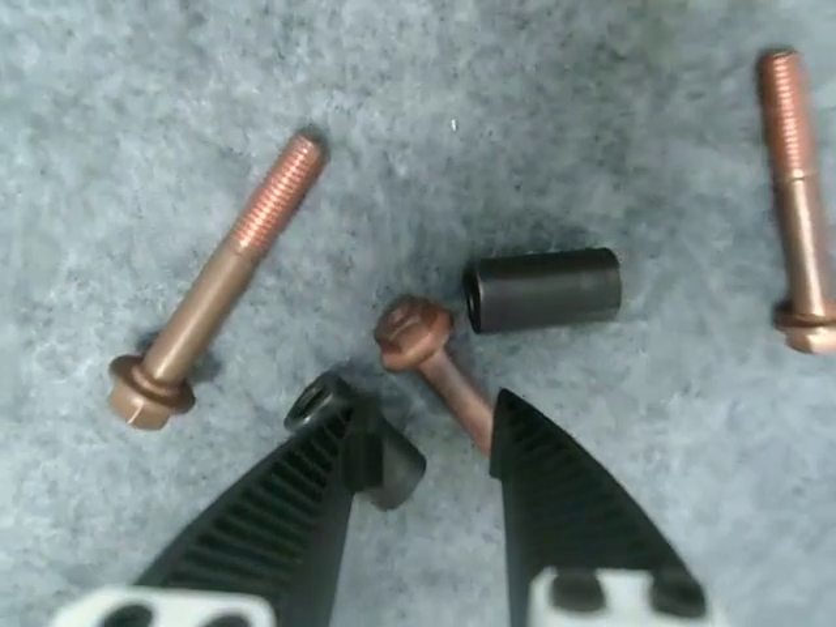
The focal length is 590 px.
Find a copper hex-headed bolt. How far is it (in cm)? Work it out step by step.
Position in the image: (805, 316)
Endpoints: (788, 50), (807, 351)
Size in pixels = √((807 - 788)² + (351 - 50)²) = 302 px
Physical size ≈ 7.4 cm
Distance from the camera = focal length × physical size / size in pixels = 590 × 7.4 / 302 = 14.5 cm
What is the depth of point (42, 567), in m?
0.157
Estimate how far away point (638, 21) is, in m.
0.137
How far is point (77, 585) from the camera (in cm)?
16.0
